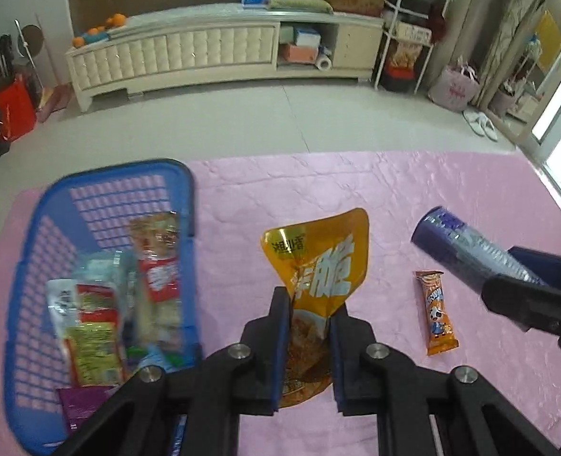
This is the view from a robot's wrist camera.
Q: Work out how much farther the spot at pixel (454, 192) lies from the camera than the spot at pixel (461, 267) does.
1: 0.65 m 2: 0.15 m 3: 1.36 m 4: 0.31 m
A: 4
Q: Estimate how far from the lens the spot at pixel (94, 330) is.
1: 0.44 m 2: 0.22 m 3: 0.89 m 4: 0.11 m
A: 2
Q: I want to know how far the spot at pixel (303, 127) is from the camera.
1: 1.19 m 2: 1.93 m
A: 1
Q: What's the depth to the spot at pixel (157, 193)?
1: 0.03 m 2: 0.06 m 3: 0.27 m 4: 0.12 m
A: 3
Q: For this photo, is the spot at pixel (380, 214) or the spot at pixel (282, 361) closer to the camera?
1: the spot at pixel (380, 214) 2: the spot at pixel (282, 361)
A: 2
